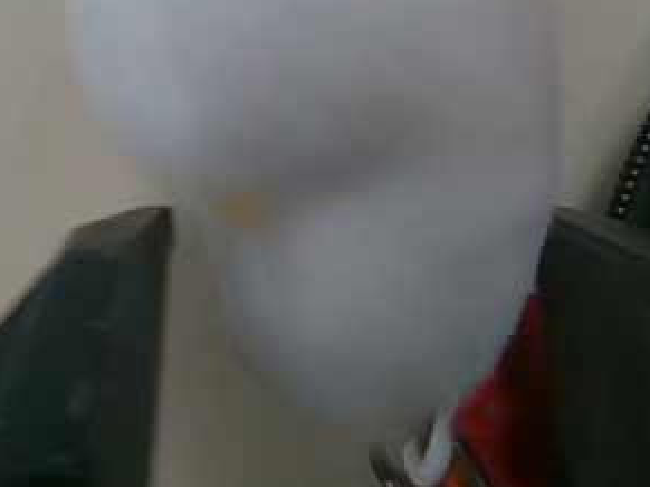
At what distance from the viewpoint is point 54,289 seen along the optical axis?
0.250 ft

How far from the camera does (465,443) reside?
105 millimetres

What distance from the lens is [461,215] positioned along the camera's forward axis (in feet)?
0.306

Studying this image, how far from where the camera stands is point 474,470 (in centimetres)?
10.6

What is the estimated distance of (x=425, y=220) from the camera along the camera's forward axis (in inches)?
3.59

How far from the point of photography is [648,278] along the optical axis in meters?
0.082

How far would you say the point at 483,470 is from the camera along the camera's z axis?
0.346 feet

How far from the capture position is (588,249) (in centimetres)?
9.1

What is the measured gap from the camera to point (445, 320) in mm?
95
